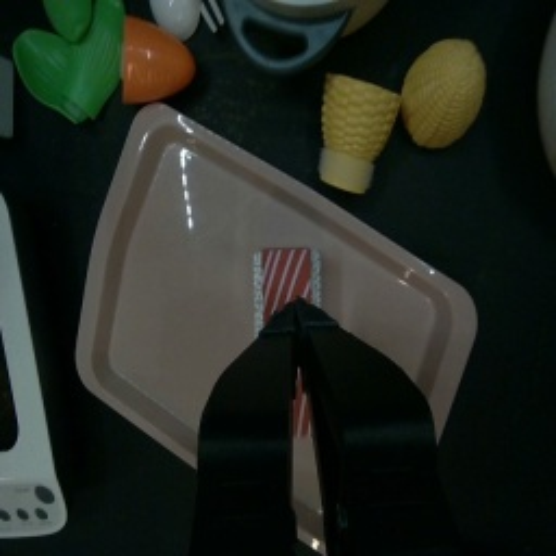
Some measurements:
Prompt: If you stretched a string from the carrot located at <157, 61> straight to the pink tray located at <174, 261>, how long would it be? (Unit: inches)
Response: 3.1 inches

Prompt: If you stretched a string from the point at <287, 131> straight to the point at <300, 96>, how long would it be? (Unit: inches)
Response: 0.6 inches

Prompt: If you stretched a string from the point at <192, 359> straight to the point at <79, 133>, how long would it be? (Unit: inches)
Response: 4.8 inches

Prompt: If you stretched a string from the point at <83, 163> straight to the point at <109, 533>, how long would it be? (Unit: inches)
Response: 7.4 inches

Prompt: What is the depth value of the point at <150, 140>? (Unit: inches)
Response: 7.4 inches

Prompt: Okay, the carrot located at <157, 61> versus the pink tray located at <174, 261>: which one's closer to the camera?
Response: The carrot

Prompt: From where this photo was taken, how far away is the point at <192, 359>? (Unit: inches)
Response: 8.1 inches

